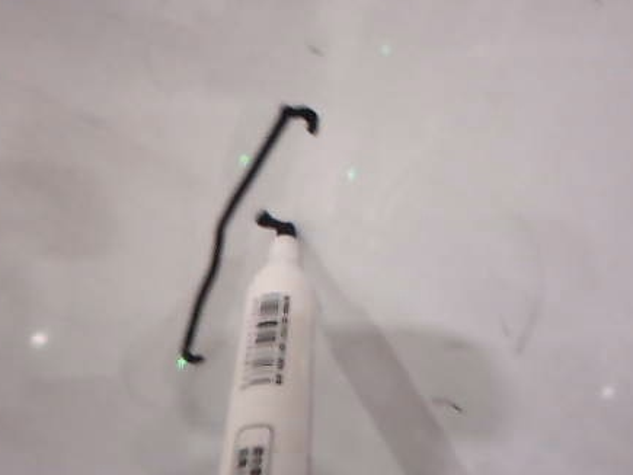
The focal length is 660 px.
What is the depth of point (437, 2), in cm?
13.8
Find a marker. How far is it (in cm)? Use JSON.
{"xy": [265, 407], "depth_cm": 11.2}
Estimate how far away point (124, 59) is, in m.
0.165
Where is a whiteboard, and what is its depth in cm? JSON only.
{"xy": [595, 158], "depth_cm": 13.7}
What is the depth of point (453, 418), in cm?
16.3
